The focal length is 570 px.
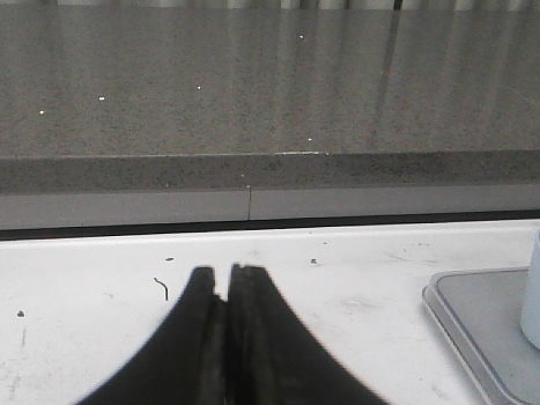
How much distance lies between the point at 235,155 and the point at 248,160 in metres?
0.014

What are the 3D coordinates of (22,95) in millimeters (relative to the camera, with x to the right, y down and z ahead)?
(-300, -129, 667)

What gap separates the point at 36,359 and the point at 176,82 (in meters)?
0.409

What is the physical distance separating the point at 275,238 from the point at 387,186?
5.30 inches

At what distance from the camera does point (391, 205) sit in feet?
2.128

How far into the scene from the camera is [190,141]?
591 mm

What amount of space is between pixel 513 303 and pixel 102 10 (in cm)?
87.7

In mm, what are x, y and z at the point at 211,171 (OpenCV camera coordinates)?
(-61, -31, 579)

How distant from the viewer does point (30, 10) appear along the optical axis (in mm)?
1015

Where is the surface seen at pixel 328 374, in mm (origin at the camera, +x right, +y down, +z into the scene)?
(8, 24, 81)

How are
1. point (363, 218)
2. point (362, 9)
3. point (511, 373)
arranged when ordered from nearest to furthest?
point (511, 373), point (363, 218), point (362, 9)

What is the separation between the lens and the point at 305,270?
0.574 m

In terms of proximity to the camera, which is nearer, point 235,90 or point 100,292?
point 100,292

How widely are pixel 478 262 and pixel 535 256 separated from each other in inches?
6.92

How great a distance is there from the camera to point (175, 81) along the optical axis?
74.2 centimetres

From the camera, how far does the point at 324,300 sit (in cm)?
53.7

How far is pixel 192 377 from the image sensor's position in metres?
0.077

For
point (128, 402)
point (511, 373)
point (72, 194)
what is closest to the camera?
point (128, 402)

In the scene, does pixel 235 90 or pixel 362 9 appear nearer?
pixel 235 90

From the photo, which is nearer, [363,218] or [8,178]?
[8,178]

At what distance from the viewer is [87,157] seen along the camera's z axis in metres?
0.547

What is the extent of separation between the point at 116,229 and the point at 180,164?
10.7 cm

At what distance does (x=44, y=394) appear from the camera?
0.423 meters
